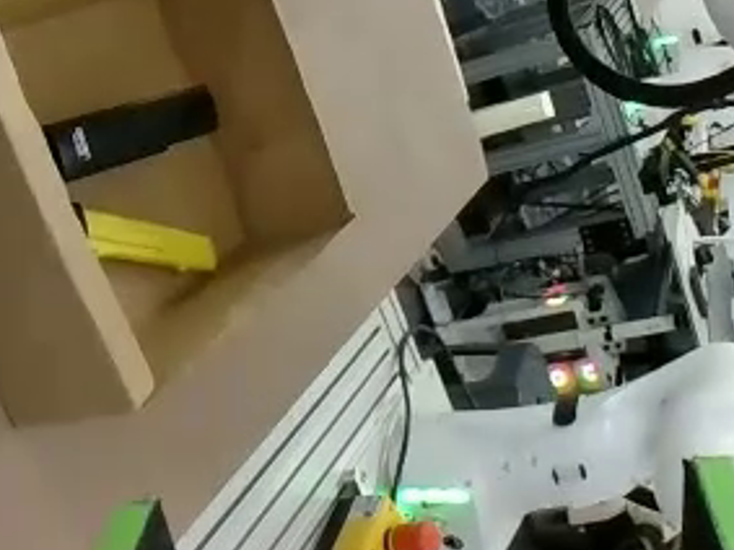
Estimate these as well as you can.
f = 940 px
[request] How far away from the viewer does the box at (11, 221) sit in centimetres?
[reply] Approx. 37.2 centimetres.
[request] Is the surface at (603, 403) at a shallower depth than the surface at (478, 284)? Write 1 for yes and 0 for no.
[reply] 1
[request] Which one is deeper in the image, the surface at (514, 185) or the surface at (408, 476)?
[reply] The surface at (514, 185).
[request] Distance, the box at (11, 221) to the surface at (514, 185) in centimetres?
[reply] Approx. 242.2 centimetres.
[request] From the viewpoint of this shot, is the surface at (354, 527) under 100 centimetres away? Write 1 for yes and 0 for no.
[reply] 1
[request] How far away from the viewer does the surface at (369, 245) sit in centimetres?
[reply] Approx. 77.3 centimetres.
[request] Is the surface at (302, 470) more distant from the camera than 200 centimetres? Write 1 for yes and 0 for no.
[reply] 0
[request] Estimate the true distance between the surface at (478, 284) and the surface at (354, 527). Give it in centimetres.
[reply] Approx. 193.8 centimetres.
